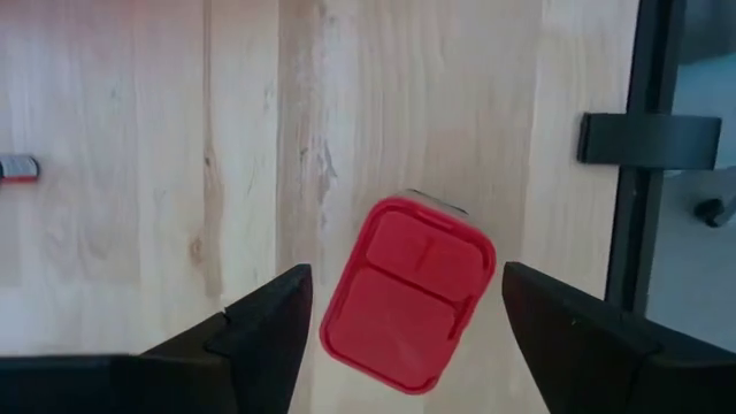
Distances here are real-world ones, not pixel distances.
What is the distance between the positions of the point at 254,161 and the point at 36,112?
6.22 inches

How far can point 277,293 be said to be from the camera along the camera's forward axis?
8.3 centimetres

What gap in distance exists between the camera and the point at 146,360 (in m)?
0.04

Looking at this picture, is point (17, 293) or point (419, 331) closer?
point (419, 331)

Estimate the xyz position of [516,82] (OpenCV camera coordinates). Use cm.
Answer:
(7.4, -6.5, 18.8)

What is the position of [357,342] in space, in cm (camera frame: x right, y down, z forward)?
(-0.5, 4.6, 13.1)

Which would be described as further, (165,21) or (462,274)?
(165,21)

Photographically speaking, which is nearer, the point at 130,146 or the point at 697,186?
the point at 697,186

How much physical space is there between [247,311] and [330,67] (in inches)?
6.45

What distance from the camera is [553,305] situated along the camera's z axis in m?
0.08

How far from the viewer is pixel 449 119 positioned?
7.72 inches

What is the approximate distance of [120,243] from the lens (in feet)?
0.80

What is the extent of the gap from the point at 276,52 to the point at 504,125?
5.17 inches

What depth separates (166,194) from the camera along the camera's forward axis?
23.2cm

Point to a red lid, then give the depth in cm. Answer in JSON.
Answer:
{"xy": [408, 292], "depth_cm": 12.5}

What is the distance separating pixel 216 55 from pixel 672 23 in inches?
9.27

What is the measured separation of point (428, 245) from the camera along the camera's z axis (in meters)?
0.12

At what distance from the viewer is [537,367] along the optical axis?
0.288 ft
